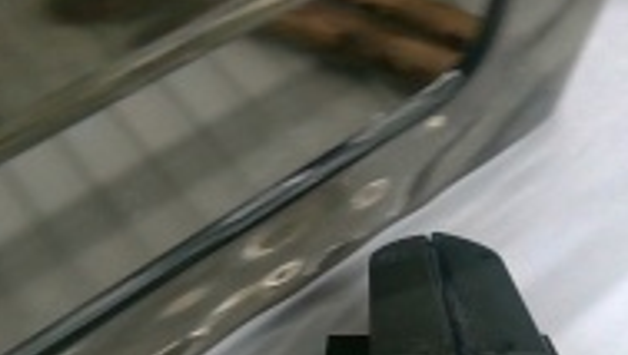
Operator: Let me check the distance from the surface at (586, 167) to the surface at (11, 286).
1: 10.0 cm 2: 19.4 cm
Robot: 1
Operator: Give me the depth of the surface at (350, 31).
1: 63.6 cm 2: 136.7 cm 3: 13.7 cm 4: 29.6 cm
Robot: 3
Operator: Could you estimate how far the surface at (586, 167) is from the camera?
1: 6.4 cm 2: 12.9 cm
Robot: 2
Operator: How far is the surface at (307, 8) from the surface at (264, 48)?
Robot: 1.1 cm
